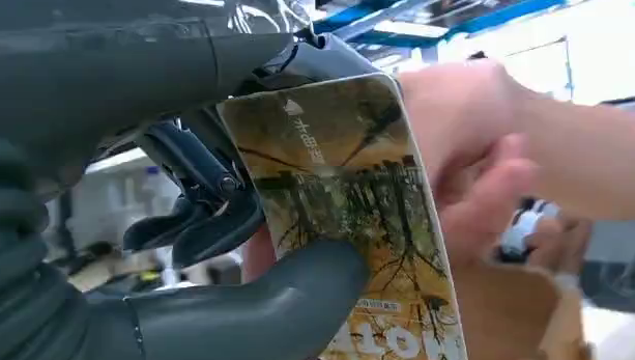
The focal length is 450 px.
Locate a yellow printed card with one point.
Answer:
(351, 229)

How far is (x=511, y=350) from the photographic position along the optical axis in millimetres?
147

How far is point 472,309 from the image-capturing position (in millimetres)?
154

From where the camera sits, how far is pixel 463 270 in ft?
0.500

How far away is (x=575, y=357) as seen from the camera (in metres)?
0.129

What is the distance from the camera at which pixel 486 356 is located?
0.154m
